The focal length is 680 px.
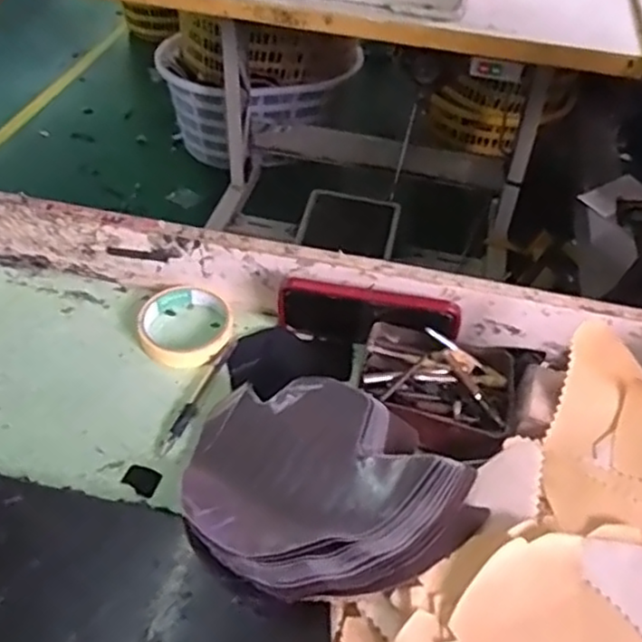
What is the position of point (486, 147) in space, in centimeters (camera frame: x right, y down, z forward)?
(53.2, -56.3, 214.5)

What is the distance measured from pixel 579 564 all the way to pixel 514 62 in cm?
105.9

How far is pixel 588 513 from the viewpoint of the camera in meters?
0.482

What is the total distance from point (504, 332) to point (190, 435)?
11.52 inches

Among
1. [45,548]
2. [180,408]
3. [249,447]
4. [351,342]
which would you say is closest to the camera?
[45,548]

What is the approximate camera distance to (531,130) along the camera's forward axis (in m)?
1.760

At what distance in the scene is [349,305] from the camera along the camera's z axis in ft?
2.140

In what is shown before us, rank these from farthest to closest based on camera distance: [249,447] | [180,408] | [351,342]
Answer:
[351,342], [180,408], [249,447]

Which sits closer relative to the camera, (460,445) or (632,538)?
(632,538)

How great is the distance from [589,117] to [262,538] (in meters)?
2.080

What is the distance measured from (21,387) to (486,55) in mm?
1044

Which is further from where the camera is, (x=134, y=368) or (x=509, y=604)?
(x=134, y=368)

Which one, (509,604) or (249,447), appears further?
(249,447)

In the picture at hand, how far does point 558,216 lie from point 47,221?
6.528 ft

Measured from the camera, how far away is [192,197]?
2207 millimetres

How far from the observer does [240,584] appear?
1.521 feet

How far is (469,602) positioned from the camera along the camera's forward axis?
43.4cm

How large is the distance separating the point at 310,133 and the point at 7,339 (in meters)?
1.552

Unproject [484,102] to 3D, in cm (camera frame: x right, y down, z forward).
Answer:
(49.4, -66.3, 200.5)

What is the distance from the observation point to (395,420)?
20.96 inches

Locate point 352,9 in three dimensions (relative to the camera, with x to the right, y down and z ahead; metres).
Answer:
(0.059, -0.594, 1.249)

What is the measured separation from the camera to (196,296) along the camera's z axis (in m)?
0.675

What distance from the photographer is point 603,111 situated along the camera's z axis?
2.143 metres
